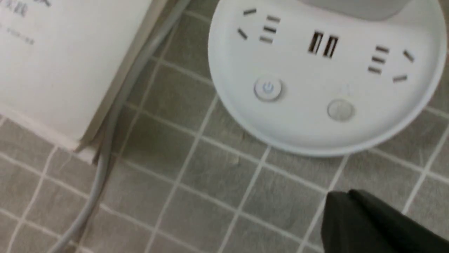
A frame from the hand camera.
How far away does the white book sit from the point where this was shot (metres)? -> 0.193
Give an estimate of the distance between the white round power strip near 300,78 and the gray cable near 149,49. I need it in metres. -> 0.098
